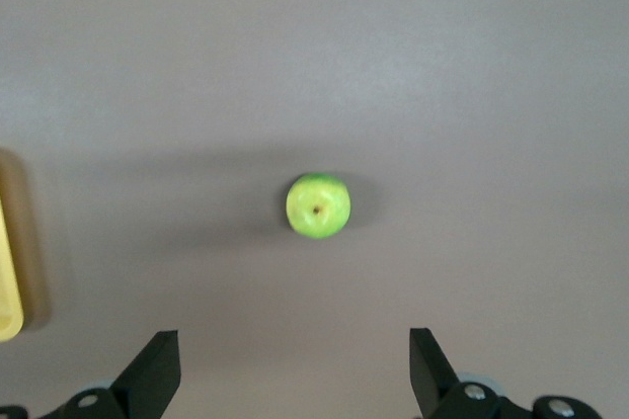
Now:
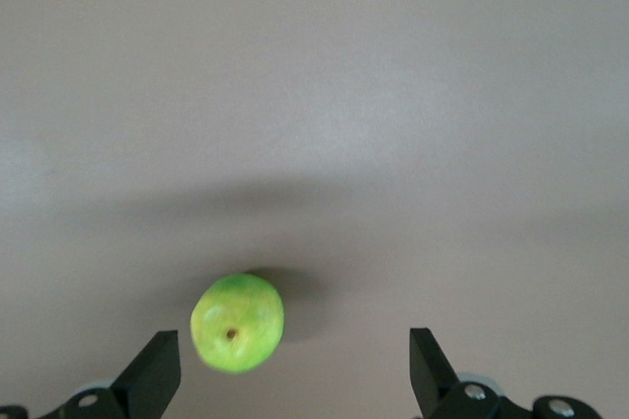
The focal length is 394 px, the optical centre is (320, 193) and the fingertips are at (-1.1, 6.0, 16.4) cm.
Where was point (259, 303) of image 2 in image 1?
[338, 189]
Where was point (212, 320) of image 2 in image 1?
[304, 199]
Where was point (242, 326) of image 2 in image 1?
[326, 204]
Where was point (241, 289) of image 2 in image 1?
[325, 180]
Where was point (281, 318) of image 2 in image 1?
[349, 205]
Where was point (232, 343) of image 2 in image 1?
[317, 216]
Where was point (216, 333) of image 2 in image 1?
[306, 208]
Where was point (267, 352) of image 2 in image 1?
[340, 225]
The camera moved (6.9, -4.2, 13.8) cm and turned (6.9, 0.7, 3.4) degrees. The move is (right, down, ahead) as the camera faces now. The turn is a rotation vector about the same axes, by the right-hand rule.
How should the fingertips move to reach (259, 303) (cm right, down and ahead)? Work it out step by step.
Match in image 1: (338, 189)
Lens distortion: small
With the camera's turn undone = (338, 189) rotated by (-6.9, -0.7, -3.4) degrees = (334, 236)
Parallax in x = 334 - 259 = 75 px
Pixels from centre = 334 - 320 = 14 px
Depth = (focal length * move right - pixels from centre * move ahead) / parallax = (394 * 6.9 - 14 * 13.8) / 75 = (2718.6 - 193.2) / 75 = 2525.4 / 75 = 33.7 cm
Right of the camera = (x - centre x) * depth / focal length = (259 - 320) * 33.7 / 394 = -5.2 cm
Down from the camera = (y - centre y) * depth / focal length = (303 - 193) * 33.7 / 394 = 9.4 cm
Offset = (right, down, depth) - fingertips = (-5.2, 9.4, 33.7) - (-1.1, 6.0, 16.4) = (-4.1, 3.4, 17.3) cm
Between the fingers? no
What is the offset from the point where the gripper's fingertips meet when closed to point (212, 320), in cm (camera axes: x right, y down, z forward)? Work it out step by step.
Match in image 1: (304, 199)
Lens distortion: small
With the camera's turn undone = (304, 199) rotated by (-6.9, -0.7, -3.4) degrees = (301, 248)
Parallax in x = 301 - 212 = 89 px
Pixels from centre = 301 - 320 = -19 px
Depth = (focal length * move right - pixels from centre * move ahead) / parallax = (394 * 6.9 - (-19) * 13.8) / 89 = (2718.6 - (-262.2)) / 89 = 2980.8 / 89 = 33.5 cm
Right of the camera = (x - centre x) * depth / focal length = (212 - 320) * 33.5 / 394 = -9.2 cm
Down from the camera = (y - centre y) * depth / focal length = (320 - 193) * 33.5 / 394 = 10.8 cm
Offset = (right, down, depth) - fingertips = (-9.2, 10.8, 33.5) - (-1.1, 6.0, 16.4) = (-8.1, 4.8, 17.1) cm
Between the fingers? no
